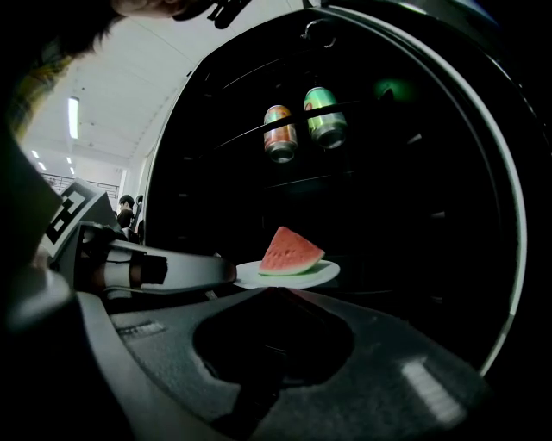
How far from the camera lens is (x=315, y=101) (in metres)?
0.169

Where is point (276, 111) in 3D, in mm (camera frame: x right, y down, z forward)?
(0, -210, 209)

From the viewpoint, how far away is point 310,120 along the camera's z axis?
187mm

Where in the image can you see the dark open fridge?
(415, 171)

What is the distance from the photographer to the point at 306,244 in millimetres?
162

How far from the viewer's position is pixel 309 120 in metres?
0.189

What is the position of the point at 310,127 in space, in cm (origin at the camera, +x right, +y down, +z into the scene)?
(5.7, -15.3, 18.6)

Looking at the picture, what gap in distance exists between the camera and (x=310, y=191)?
0.336m

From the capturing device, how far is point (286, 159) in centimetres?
23.5

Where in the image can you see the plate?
(326,274)

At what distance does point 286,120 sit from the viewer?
144mm

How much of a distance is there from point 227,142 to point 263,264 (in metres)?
0.189

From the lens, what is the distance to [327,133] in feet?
0.568

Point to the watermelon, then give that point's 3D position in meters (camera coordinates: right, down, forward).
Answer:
(289, 252), at (0.016, 0.042, 0.161)
